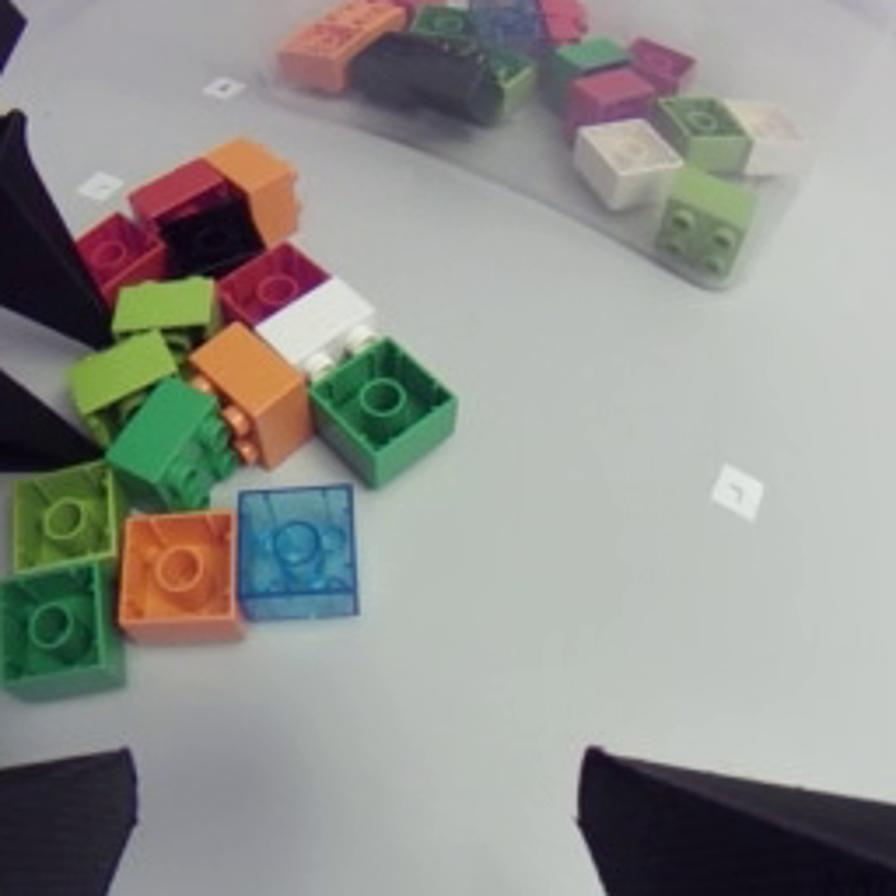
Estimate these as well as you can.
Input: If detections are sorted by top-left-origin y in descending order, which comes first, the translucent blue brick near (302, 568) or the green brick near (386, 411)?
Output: the translucent blue brick
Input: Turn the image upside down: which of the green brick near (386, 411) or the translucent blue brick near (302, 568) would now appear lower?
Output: the green brick
